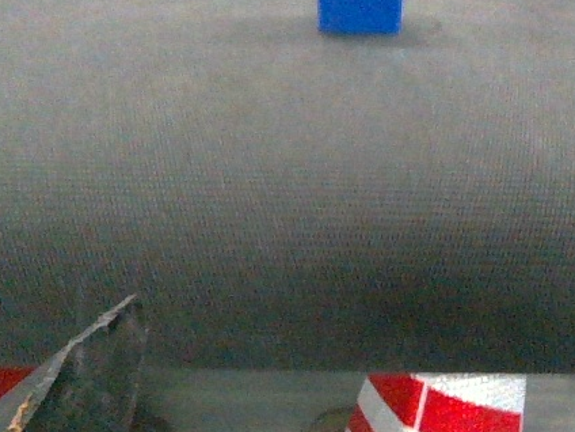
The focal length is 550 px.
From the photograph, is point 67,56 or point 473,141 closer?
point 473,141

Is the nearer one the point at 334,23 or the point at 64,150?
the point at 64,150

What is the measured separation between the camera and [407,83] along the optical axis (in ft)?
0.749

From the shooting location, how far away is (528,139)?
0.187 metres

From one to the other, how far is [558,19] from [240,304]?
27.8 centimetres

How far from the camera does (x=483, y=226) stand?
0.166 metres

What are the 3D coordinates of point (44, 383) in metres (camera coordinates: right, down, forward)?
(-0.033, 0.023, 0.078)

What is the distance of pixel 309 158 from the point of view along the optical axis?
0.608ft

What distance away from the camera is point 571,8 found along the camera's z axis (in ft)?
1.154

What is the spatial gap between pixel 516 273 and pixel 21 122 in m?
0.184

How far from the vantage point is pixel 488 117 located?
20.0 centimetres

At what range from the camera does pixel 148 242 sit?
17.5 centimetres

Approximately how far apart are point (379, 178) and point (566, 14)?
24.7 centimetres

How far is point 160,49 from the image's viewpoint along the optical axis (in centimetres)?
27.2

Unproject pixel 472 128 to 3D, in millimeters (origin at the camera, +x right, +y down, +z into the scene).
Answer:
(67, -32, 194)

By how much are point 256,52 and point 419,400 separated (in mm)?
486

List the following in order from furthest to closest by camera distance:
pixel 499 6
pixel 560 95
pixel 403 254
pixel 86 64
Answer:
pixel 499 6
pixel 86 64
pixel 560 95
pixel 403 254

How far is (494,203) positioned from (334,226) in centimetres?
5.0

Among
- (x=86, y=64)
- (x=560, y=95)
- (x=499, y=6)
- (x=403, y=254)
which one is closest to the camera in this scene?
(x=403, y=254)

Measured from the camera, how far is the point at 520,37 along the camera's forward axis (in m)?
0.289

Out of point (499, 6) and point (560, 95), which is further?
point (499, 6)

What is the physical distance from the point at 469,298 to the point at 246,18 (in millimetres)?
223

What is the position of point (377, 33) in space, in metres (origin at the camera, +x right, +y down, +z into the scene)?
(0.049, -0.100, 0.296)
